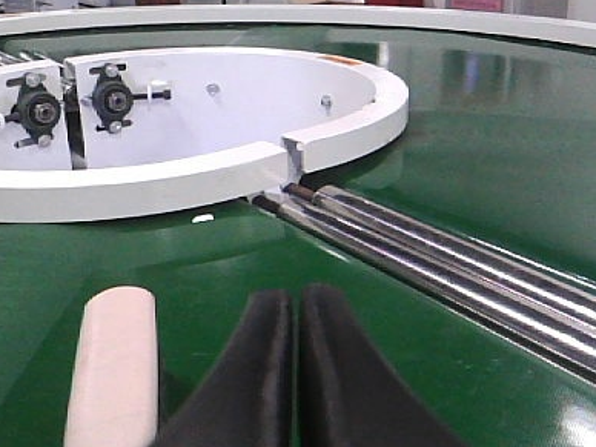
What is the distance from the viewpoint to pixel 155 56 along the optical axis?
113.7 cm

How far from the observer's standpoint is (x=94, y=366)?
354 millimetres

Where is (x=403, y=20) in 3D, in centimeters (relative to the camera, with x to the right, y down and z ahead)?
(22.1, -42.5, 156.2)

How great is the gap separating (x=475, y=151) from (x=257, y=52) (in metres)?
0.45

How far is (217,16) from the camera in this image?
5.549 feet

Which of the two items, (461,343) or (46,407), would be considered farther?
(461,343)

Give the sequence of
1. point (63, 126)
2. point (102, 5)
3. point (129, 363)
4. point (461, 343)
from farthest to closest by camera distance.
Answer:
point (102, 5)
point (63, 126)
point (461, 343)
point (129, 363)

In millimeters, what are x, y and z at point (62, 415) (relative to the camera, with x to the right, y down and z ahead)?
(-124, 100, 412)

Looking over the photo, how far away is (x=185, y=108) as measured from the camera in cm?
115.5

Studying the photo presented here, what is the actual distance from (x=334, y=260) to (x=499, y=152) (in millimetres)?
313

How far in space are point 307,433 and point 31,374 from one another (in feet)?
1.25

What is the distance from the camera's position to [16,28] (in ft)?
4.96

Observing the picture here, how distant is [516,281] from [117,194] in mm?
320

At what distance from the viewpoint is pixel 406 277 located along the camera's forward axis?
0.55 metres

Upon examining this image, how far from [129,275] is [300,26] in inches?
45.69

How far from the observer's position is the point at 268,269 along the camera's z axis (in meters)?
0.56

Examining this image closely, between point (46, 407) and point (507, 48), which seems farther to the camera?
point (507, 48)

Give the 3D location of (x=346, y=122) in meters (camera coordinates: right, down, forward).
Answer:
(0.050, -0.103, 0.765)

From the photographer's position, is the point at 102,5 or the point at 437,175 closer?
the point at 437,175

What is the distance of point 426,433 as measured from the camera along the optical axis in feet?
0.26

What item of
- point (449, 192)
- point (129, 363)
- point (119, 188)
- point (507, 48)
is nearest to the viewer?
point (129, 363)

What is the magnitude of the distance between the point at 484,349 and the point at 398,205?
0.23 m

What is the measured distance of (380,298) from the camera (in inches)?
20.46
